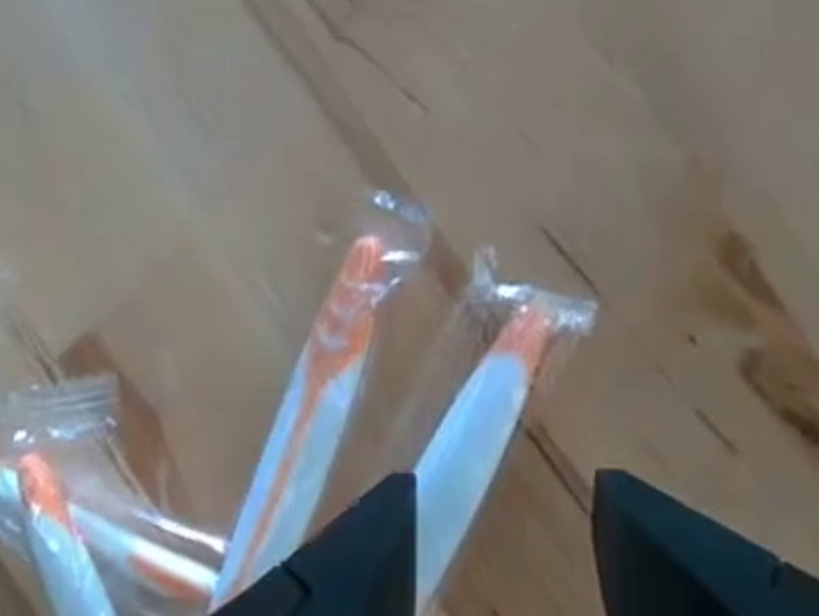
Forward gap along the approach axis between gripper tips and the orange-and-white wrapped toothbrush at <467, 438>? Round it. Roughly 3 centimeters.
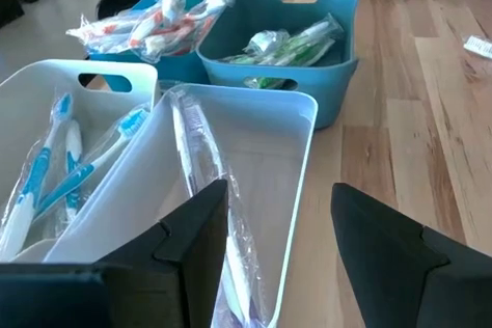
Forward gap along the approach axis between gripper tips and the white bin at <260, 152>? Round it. Roughly 19 centimeters.
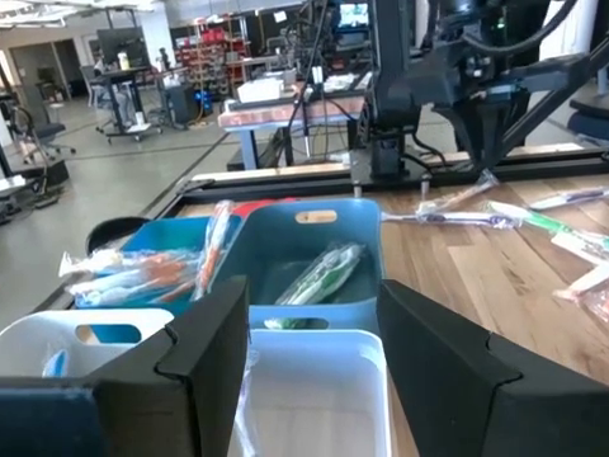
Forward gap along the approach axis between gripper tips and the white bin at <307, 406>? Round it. Roughly 14 centimeters.
